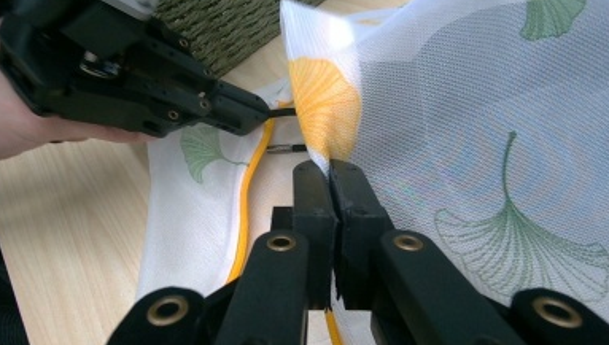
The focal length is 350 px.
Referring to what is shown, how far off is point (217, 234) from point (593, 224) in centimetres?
22.6

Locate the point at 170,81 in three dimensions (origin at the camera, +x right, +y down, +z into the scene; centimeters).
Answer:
(-8.0, -5.4, 20.3)

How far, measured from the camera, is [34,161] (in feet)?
0.953

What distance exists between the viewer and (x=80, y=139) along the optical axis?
0.623 ft

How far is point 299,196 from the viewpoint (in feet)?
0.287

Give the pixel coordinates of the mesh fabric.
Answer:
(434, 96)

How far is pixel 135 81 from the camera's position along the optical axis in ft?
0.570

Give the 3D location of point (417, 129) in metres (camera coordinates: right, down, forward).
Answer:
(0.065, -0.025, 0.202)

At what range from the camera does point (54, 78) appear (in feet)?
0.472

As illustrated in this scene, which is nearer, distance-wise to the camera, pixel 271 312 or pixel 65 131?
pixel 271 312

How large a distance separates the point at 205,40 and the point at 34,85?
14.2cm

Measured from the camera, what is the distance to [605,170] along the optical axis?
0.688ft

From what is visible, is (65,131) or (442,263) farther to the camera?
(65,131)

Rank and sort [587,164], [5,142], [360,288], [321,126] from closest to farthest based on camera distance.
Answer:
[360,288] < [321,126] < [5,142] < [587,164]

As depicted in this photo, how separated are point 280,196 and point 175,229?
3.04 inches

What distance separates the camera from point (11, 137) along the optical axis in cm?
17.4

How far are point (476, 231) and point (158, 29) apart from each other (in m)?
0.219

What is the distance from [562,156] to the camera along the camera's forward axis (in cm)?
21.4
